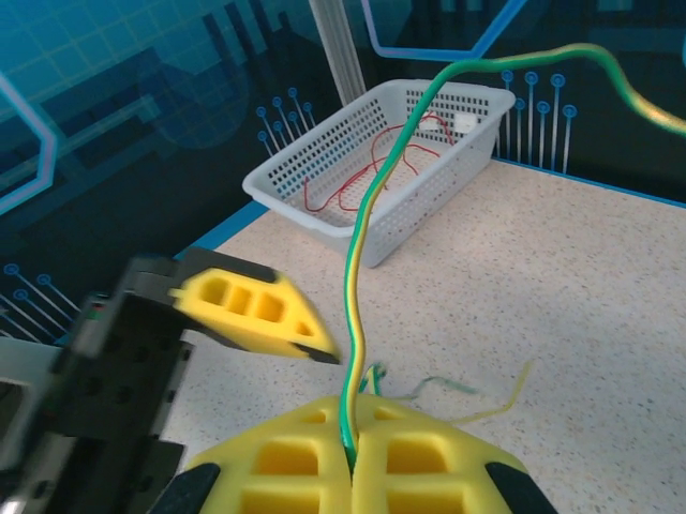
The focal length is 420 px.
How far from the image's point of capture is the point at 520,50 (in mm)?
546

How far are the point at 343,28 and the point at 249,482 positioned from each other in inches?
32.83

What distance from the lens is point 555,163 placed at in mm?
609

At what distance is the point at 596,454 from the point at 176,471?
0.324 metres

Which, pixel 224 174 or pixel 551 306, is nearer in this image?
pixel 551 306

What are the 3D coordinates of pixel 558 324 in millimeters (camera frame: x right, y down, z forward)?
(220, 65, 428)

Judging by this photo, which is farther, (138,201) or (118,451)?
(138,201)

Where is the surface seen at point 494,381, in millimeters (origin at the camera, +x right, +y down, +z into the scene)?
(146, 117, 405)

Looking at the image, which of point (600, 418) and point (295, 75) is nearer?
point (600, 418)

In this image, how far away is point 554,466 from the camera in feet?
1.115

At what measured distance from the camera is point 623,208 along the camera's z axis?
513 mm

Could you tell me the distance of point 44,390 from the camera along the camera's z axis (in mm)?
155

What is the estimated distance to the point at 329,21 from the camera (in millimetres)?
749

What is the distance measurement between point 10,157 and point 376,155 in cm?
54.5

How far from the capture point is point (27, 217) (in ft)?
1.949

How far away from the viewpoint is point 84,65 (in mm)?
569

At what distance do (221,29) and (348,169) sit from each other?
0.300 meters
